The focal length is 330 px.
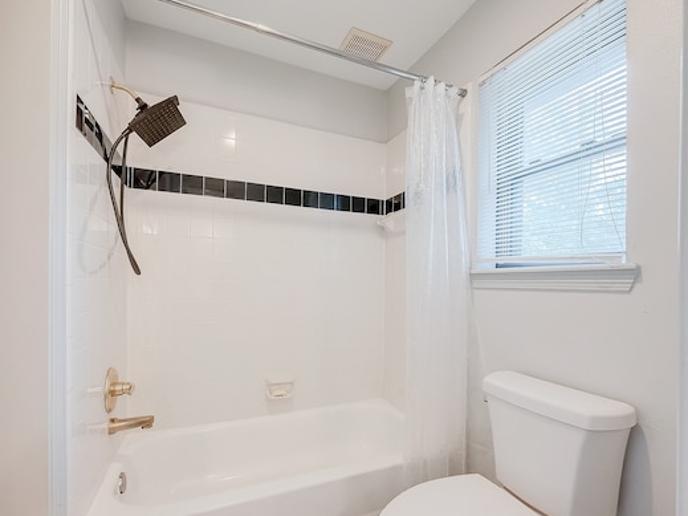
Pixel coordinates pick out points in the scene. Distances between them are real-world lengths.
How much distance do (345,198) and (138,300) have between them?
4.12 ft

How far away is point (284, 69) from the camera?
1914mm

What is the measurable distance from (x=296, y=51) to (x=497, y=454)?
2091 mm

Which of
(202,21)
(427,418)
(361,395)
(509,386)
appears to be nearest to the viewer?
(509,386)

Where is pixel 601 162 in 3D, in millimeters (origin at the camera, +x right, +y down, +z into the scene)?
(810, -301, 1026)

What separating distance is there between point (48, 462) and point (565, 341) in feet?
5.09

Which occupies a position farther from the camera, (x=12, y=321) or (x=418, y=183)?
(x=418, y=183)

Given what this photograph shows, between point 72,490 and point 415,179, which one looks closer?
point 72,490

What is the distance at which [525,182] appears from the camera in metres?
1.29

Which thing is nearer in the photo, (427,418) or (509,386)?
(509,386)

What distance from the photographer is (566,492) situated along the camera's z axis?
91 centimetres

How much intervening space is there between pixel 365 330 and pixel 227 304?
86 centimetres

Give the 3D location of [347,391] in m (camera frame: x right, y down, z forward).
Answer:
(0.03, 0.83, 2.03)

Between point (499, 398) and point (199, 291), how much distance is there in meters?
1.46

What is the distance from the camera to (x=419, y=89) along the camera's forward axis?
150 centimetres

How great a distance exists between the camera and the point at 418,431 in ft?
4.46

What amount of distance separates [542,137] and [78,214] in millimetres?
1623

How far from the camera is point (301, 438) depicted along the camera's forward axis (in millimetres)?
1861

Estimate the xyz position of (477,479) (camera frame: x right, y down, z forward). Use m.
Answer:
(0.46, 0.76, 1.13)

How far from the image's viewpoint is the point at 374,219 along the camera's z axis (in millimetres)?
2133

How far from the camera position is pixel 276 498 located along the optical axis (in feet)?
3.72

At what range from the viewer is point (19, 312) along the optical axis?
2.75ft

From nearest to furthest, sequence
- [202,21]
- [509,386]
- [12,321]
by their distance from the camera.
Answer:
[12,321], [509,386], [202,21]
